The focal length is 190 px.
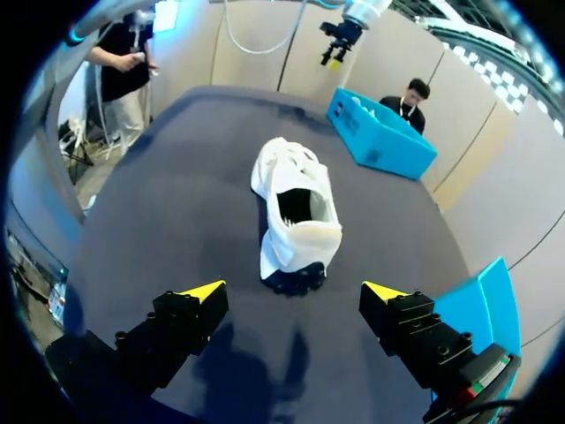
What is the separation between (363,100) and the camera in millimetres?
661

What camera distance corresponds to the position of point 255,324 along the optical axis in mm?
201

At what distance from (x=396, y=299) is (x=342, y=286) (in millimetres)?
200

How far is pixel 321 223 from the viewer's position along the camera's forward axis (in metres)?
0.173

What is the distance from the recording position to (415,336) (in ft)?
0.164

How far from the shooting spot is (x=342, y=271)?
0.281m

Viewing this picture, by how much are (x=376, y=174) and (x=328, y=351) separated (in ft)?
1.559

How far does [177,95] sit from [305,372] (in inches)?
94.61

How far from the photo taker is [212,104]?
54.1 cm

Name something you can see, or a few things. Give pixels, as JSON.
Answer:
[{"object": "shoe", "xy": [295, 213]}]

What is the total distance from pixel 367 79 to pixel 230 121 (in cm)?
171.7

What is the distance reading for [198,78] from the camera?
1.353 meters

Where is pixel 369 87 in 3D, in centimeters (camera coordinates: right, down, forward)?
(76.6, -133.5, 145.1)

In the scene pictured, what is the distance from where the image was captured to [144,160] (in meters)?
0.308

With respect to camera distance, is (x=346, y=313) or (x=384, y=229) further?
(x=384, y=229)

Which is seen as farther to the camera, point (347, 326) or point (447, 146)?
point (447, 146)

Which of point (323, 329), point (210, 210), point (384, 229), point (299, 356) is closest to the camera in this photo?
point (299, 356)

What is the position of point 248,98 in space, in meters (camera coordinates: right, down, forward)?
(-0.191, -0.492, 0.642)
